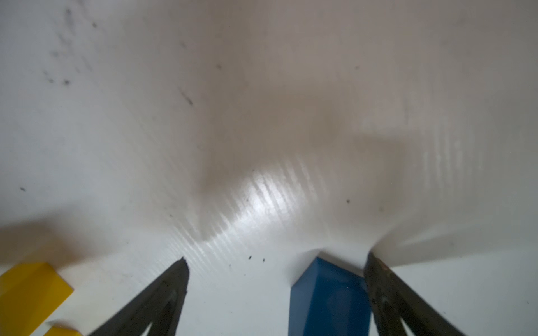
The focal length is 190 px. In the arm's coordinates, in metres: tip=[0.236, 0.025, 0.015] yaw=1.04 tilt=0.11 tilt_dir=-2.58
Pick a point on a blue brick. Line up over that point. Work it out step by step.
Blue brick: pixel (329, 296)
Spot straight below the gripper: (274, 254)
Offset right in the picture: about 0.027 m
Offset up in the picture: about -0.005 m
Picture right, in the arm's axes = (cos(yaw), sin(yaw)) = (cos(1.04), sin(1.04)) = (0.506, 0.862)
Picture up, in the arm's axes = (-sin(yaw), cos(yaw)) = (-0.862, 0.506)
Move = offset right * picture right + offset up * picture up = 0.027 * (0.506, 0.862) + (-0.005) * (-0.862, 0.506) = (0.018, 0.021) m
Goal = tip + move = (0.236, 0.025) + (0.018, 0.021) = (0.254, 0.046) m
Distance to move = sqrt(0.018^2 + 0.021^2) = 0.028 m
Lined up to begin with (within 0.02 m)? 0.028 >= 0.02, so no
